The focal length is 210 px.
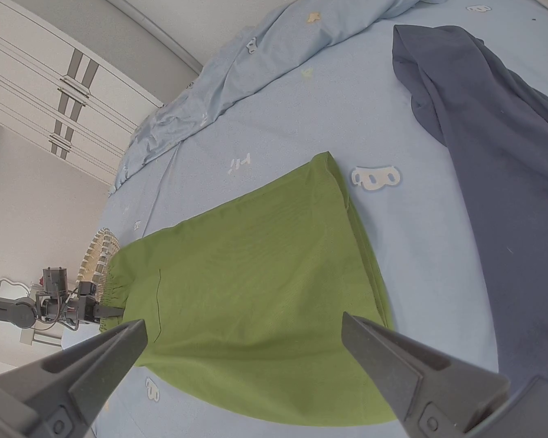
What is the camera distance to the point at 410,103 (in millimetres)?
216

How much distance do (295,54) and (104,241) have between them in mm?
651

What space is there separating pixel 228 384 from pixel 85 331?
726mm

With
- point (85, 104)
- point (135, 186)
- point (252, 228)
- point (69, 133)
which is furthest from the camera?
point (69, 133)

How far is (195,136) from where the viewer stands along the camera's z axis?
1.815ft

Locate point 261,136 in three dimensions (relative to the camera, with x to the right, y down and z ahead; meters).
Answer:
(-0.020, -0.145, 0.359)

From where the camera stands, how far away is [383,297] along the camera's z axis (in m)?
0.163

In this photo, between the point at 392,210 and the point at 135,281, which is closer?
the point at 392,210

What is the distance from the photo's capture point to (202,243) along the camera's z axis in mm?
280

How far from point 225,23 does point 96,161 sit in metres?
1.704

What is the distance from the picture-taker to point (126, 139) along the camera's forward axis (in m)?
1.342

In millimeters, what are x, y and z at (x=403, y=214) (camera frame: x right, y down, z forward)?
(119, -4, 183)

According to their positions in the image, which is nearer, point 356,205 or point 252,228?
point 356,205

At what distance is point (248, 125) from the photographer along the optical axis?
1.323 ft

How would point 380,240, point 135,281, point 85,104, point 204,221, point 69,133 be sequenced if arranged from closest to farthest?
1. point 380,240
2. point 204,221
3. point 135,281
4. point 85,104
5. point 69,133

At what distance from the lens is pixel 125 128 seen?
1.238m

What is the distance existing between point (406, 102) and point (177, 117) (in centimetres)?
62.7

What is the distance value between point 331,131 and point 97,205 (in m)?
2.746

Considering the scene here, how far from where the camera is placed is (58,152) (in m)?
1.415

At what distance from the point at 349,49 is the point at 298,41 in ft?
0.377

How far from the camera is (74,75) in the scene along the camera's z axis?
0.776m

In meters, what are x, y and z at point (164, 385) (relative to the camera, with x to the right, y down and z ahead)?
(-0.152, 0.252, 0.237)

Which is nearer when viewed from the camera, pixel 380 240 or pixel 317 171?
pixel 380 240
